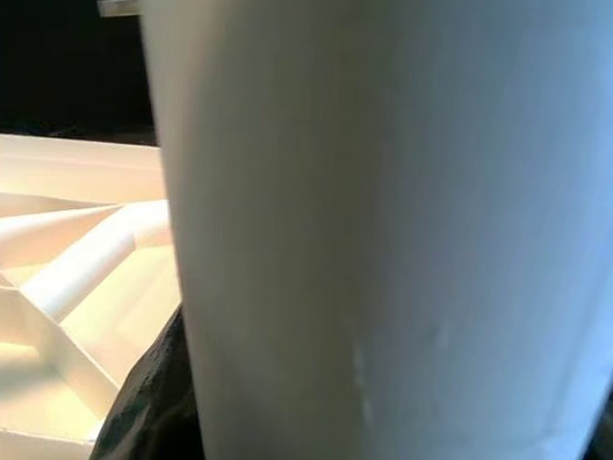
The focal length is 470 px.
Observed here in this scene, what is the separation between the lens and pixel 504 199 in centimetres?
4.5

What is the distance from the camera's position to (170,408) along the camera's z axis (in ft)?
0.20

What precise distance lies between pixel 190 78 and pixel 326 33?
0.62 inches

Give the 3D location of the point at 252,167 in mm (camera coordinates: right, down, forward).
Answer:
(-6, -6, 48)

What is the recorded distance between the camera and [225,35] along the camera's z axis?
0.148ft

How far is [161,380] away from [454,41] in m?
0.05

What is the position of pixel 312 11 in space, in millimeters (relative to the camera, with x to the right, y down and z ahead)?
(1, -19, 41)

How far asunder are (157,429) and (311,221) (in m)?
0.03

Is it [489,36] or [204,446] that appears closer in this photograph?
[489,36]

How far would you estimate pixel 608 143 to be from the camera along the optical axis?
45 mm

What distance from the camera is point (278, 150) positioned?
46mm

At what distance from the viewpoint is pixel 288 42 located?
0.140 ft

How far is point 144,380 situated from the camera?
64 millimetres

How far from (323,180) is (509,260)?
0.068ft

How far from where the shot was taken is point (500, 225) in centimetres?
4.6

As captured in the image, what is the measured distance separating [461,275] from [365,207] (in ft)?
0.04

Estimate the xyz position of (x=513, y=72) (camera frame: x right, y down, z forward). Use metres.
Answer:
(0.018, -0.014, 0.041)

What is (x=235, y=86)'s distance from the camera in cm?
4.6

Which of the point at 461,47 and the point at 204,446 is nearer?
the point at 461,47

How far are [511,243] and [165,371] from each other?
4.6cm
